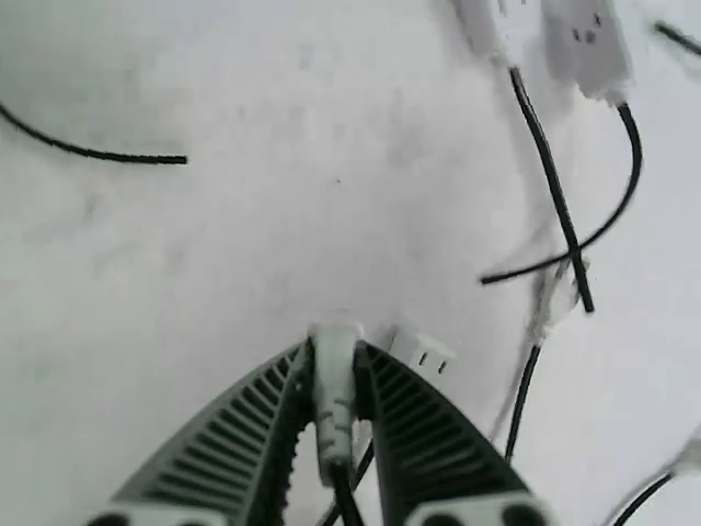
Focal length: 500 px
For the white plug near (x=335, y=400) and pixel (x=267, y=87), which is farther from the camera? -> pixel (x=267, y=87)
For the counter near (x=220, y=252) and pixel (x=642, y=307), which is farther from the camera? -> pixel (x=642, y=307)
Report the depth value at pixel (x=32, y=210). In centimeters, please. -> 18.8
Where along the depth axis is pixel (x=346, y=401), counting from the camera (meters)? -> 0.114
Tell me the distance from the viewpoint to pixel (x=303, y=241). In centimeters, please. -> 22.4
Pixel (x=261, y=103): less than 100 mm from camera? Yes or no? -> No.
